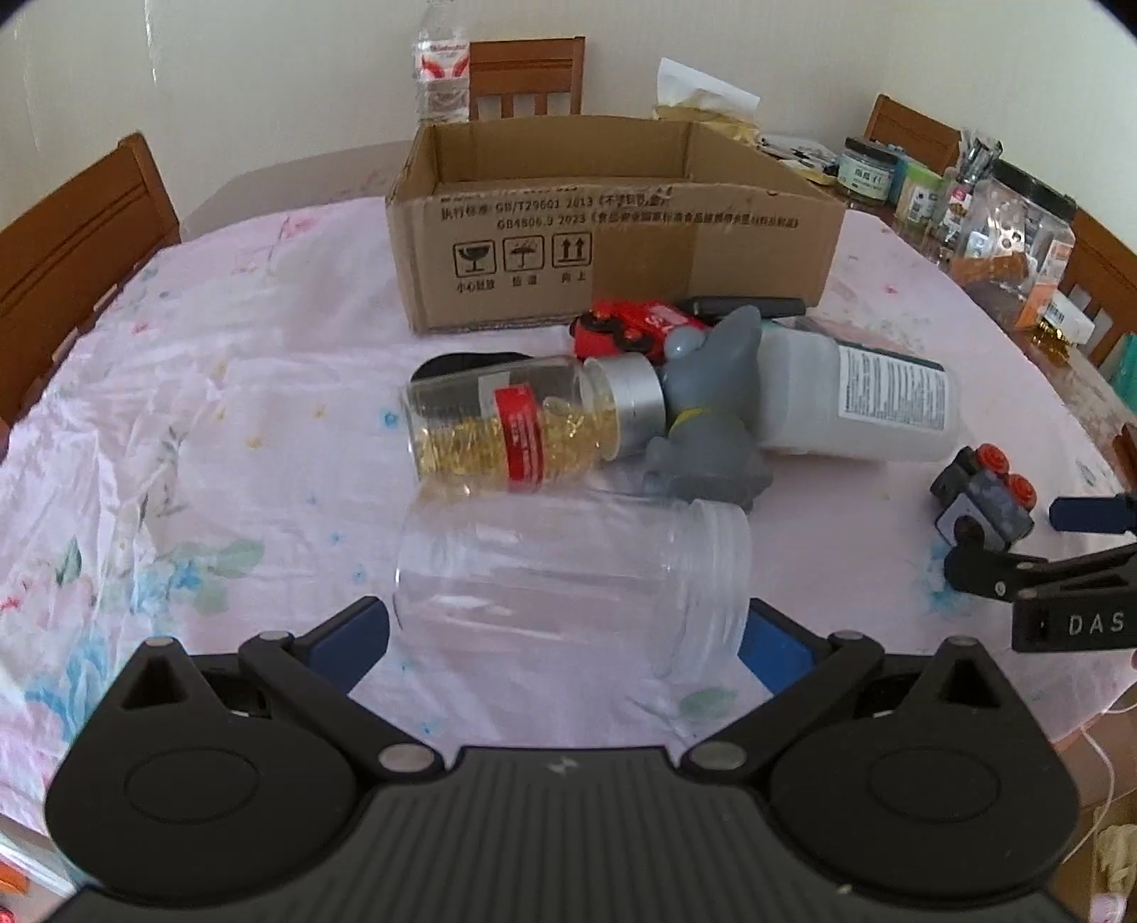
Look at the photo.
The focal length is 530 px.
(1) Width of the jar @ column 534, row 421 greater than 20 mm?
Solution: Yes
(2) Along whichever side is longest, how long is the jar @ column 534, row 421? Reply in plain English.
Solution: Lengthwise, the jar @ column 534, row 421 comes in at around 89 mm.
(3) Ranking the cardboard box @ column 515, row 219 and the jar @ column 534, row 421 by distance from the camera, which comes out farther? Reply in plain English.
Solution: Of the cardboard box @ column 515, row 219 and the jar @ column 534, row 421, the more remote from the camera is the cardboard box.
